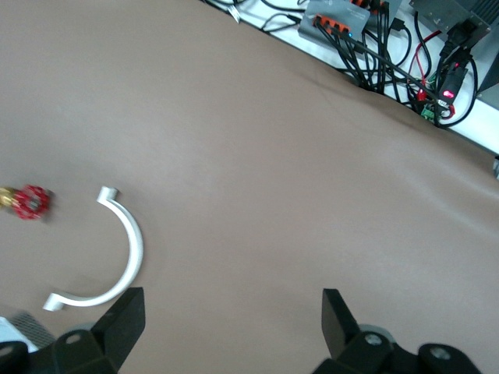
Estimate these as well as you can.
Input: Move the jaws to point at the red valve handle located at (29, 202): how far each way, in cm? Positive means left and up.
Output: [+31.1, +2.1]
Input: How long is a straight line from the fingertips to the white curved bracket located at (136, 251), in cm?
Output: 32.4
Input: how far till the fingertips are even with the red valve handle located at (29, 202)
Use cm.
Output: 27.0
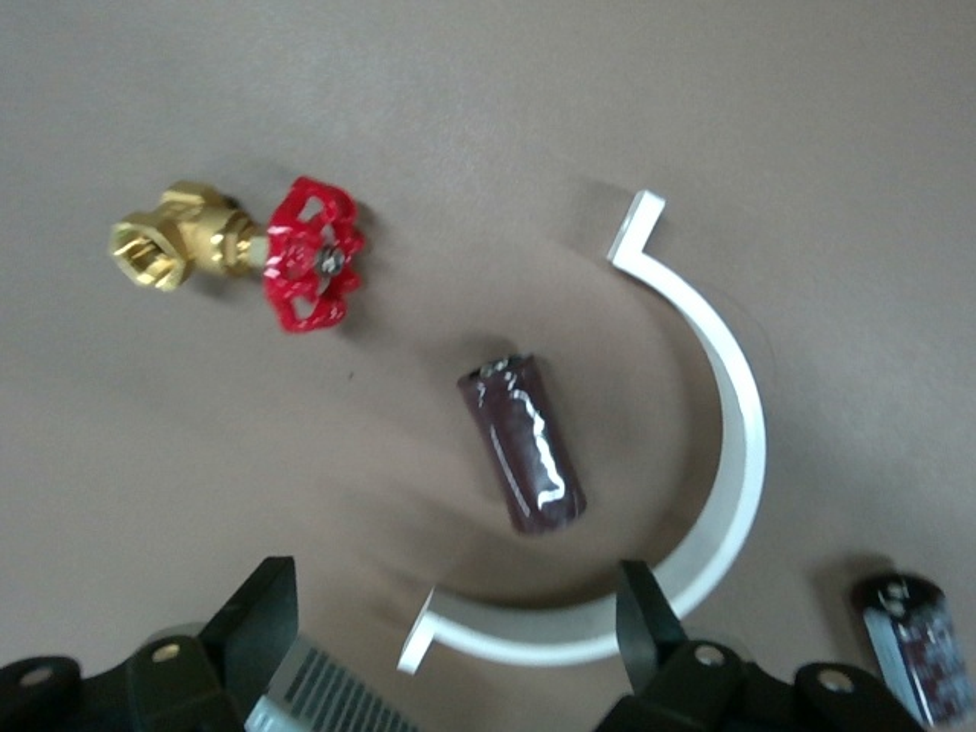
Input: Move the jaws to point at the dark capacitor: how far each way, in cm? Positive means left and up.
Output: [-2.1, +3.1]
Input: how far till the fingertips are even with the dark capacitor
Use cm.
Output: 5.1
